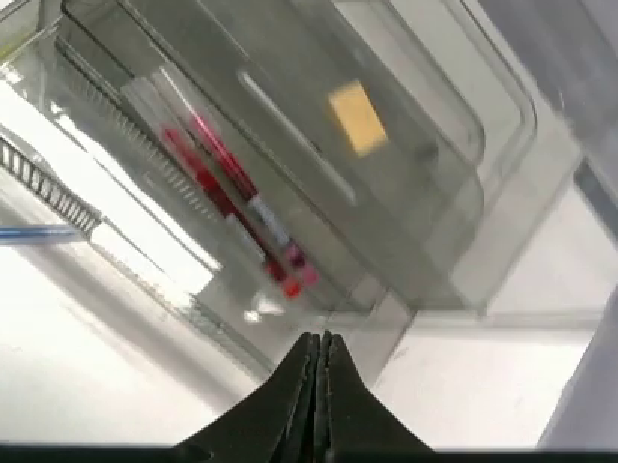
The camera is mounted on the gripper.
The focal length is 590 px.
The surface at <575, 382> and the surface at <2, 355> are 47.0 centimetres apart.
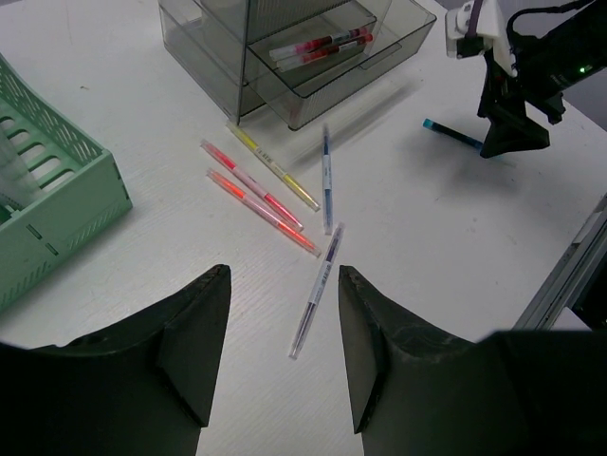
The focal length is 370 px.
The surface at <529, 50> and the surface at <282, 216> are 30.1 centimetres apart.
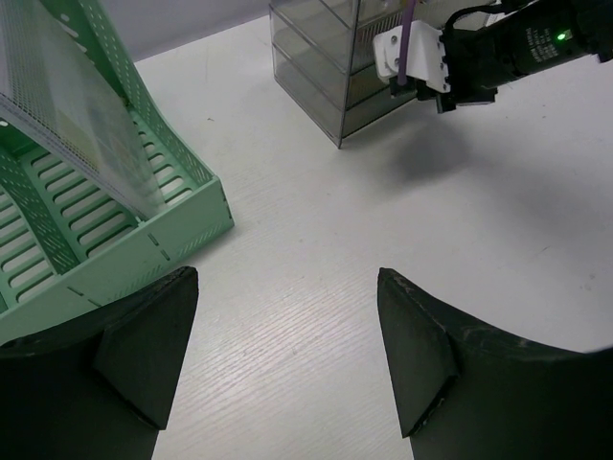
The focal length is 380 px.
The surface at <244, 42> and the surface at <420, 194> are 37.0 centimetres apart.
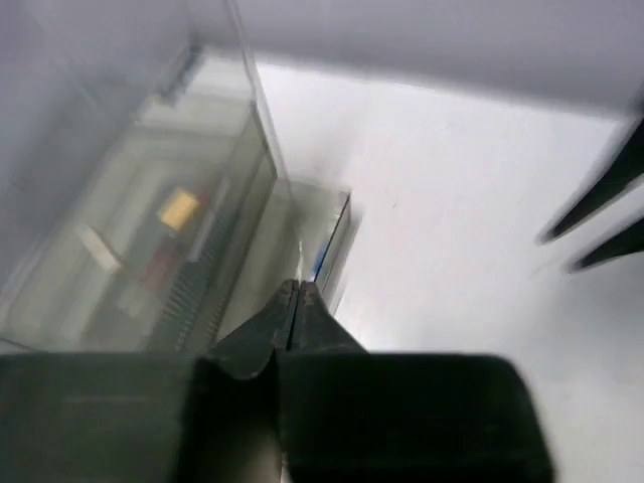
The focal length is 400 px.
The surface at <530, 92> and the surface at <200, 76> are 47.3 centimetres apart.
